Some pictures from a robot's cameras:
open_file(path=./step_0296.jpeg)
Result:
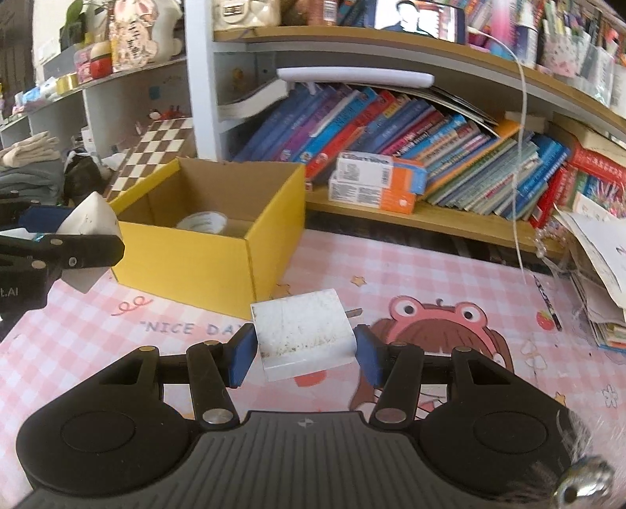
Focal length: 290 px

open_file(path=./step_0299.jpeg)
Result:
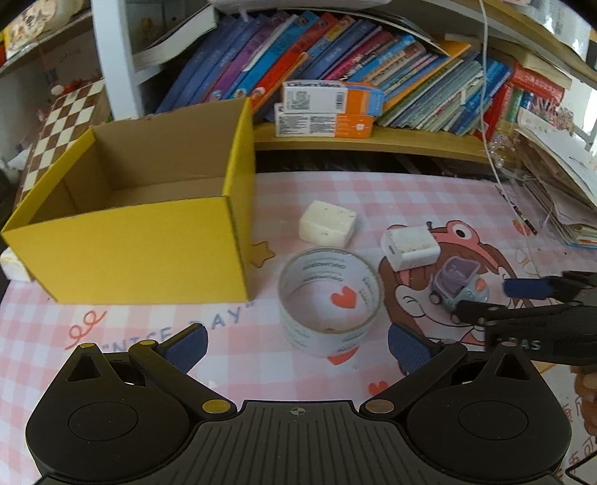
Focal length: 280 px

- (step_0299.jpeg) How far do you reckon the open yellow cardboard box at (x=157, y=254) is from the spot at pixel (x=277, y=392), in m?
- 0.138 m
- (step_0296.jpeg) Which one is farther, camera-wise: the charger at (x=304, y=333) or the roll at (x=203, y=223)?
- the roll
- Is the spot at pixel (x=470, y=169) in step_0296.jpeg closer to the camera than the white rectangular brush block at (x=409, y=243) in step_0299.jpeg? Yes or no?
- no
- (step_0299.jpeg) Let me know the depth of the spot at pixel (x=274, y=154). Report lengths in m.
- 0.490 m
